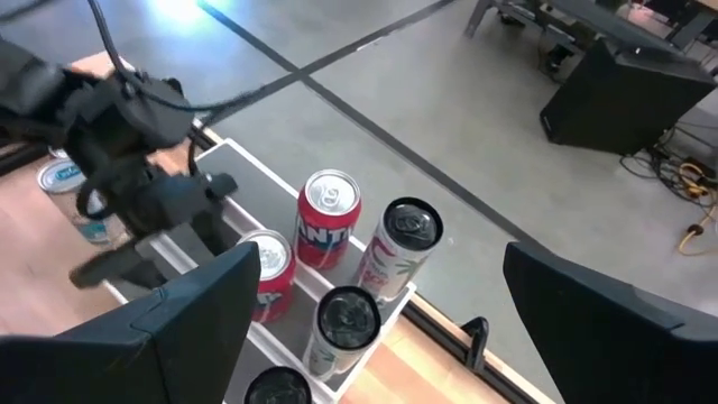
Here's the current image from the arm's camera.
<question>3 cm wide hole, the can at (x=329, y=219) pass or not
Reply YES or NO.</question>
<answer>NO</answer>
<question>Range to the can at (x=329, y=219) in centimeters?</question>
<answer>35.2</answer>
